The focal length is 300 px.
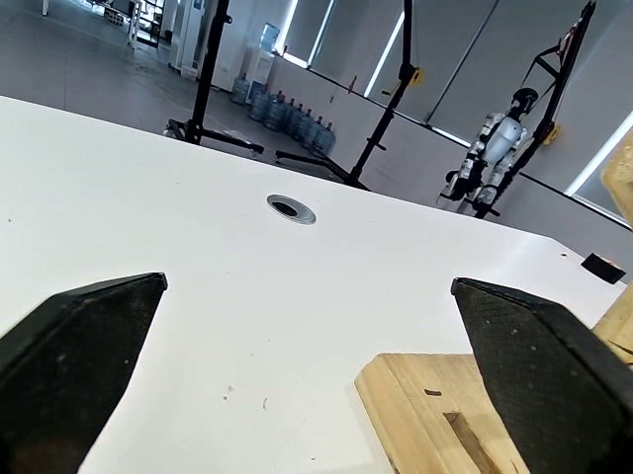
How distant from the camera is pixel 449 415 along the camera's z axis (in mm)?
147

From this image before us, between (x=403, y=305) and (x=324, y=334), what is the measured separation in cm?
10.5

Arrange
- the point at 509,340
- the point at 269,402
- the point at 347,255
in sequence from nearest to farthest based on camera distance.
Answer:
the point at 509,340 → the point at 269,402 → the point at 347,255

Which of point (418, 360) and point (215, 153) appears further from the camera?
point (215, 153)

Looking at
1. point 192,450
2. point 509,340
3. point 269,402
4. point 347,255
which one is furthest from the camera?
point 347,255

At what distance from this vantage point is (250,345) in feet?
0.544

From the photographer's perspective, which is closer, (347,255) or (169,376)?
(169,376)

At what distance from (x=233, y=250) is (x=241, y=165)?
20.0 centimetres

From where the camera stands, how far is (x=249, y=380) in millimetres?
148

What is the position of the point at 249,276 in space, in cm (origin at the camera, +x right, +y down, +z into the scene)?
(-4.8, 1.2, 21.4)

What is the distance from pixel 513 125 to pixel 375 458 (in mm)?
2158

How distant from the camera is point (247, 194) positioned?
12.84 inches

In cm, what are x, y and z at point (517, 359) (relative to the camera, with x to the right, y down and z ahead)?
(4.5, 2.3, 6.7)

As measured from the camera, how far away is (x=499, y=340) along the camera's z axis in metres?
0.075

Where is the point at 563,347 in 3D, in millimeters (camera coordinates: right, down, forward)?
(46, 16, 56)

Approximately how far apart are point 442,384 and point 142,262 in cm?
18.6

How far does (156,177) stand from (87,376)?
0.810 feet

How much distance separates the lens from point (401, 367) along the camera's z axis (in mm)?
160

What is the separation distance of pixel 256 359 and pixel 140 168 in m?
0.216

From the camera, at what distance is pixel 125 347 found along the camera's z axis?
77mm

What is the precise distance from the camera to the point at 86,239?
7.00 inches

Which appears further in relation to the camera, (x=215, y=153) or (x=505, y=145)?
(x=505, y=145)

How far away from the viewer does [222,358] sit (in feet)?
0.498
